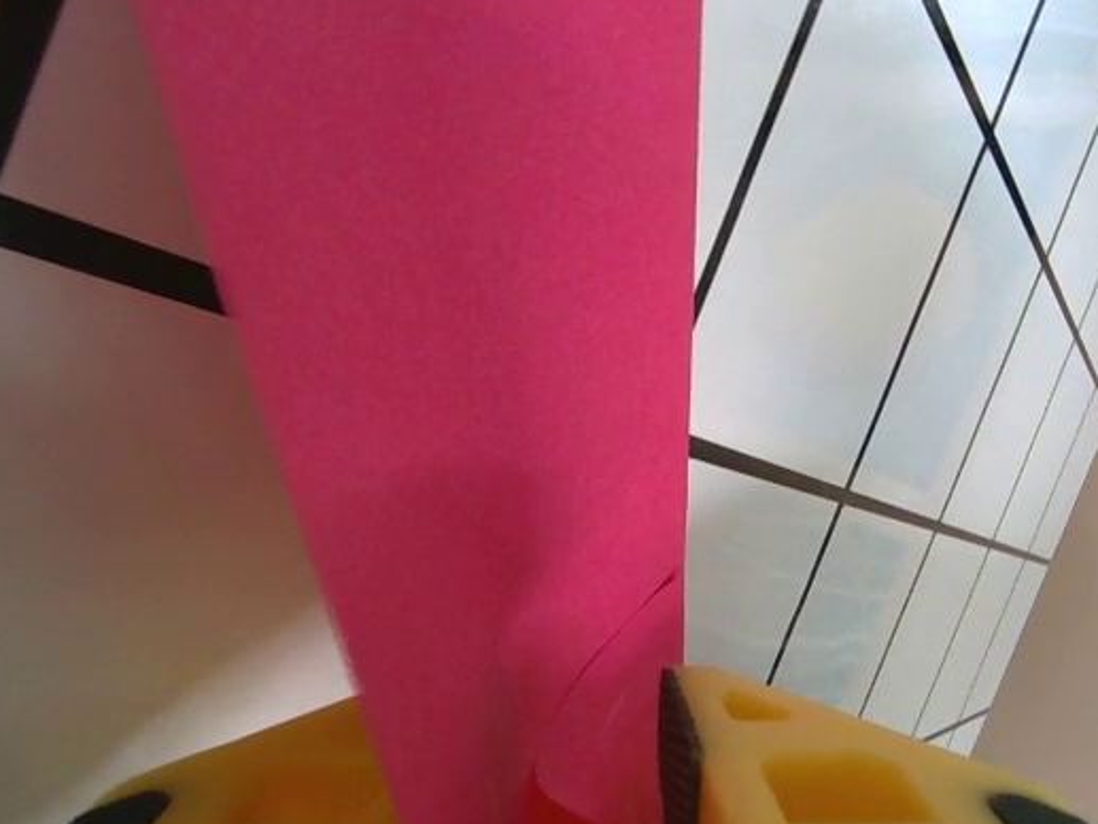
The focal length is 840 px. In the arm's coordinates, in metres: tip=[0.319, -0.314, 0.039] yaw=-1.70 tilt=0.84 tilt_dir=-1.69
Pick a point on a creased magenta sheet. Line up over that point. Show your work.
Creased magenta sheet: at (461, 306)
Where the gripper would land: (517, 661)
Offset right in the image ≈ 0.004 m
Offset up in the image ≈ 0.041 m
Image right, in the arm's axes = (cos(yaw), sin(yaw)) = (cos(-1.70), sin(-1.70)) = (-0.129, -0.992)
Image up, in the arm's axes = (-sin(yaw), cos(yaw)) = (0.992, -0.129)
Move = offset right · image right + offset up · image up = 0.004 · (-0.129, -0.992) + 0.041 · (0.992, -0.129) = (0.040, -0.009) m
Goal = tip + move = (0.319, -0.314) + (0.040, -0.009) = (0.359, -0.323) m
Length of the move = √(0.040² + (-0.009)²) = 0.041 m
Lined up already (within 0.02 m)? 0.041 ≥ 0.02, so no
